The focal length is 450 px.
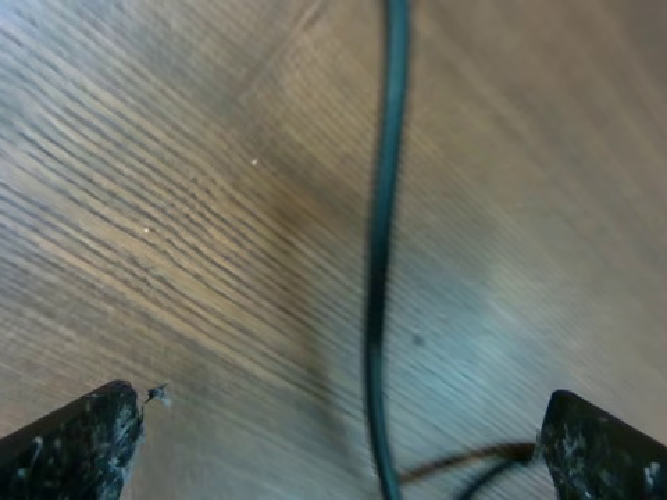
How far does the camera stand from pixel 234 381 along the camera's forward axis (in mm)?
136

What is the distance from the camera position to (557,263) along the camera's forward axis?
15.4 centimetres

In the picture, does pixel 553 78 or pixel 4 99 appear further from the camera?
pixel 553 78

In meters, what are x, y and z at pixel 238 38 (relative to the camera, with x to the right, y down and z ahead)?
(-0.023, -0.052, 0.111)

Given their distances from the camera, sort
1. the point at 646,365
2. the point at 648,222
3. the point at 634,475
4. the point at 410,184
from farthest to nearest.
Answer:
the point at 646,365
the point at 648,222
the point at 410,184
the point at 634,475

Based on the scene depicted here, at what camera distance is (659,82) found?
0.144 metres

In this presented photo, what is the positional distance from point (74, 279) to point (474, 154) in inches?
4.58

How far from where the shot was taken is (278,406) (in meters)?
0.142

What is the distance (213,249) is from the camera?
0.123m

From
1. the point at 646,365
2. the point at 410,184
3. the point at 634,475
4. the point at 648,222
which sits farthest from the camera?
the point at 646,365

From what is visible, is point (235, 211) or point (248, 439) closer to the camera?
point (235, 211)

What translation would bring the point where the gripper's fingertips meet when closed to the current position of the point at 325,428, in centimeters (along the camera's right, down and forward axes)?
(-0.4, 2.5, 5.3)

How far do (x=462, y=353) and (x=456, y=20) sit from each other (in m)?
0.104

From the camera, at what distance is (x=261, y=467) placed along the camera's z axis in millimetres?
146

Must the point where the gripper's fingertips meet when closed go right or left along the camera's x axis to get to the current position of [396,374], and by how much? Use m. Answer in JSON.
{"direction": "right", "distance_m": 0.019}

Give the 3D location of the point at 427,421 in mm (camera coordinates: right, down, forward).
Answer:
(33, 61, 158)

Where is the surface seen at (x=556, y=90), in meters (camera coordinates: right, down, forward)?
(0.069, -0.049, 0.136)

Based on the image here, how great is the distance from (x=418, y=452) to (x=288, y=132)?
120 millimetres

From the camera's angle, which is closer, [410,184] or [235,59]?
[235,59]

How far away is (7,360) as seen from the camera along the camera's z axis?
0.388ft

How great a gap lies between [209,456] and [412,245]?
9.1 cm

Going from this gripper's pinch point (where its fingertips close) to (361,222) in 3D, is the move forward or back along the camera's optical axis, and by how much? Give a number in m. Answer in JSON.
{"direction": "forward", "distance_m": 0.037}

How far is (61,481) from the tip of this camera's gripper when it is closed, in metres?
0.051

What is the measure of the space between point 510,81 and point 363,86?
0.046 meters

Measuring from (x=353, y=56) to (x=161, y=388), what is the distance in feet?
0.351

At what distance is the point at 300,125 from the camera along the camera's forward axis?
120 mm

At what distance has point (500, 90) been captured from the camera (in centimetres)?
13.1
